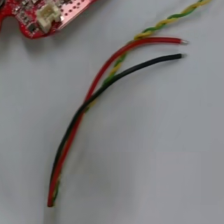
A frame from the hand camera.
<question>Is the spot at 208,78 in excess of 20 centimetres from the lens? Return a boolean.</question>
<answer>false</answer>
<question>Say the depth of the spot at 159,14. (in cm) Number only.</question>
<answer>11.5</answer>
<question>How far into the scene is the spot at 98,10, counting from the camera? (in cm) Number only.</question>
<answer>11.4</answer>
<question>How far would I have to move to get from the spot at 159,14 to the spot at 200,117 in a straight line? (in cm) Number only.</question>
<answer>4.5</answer>
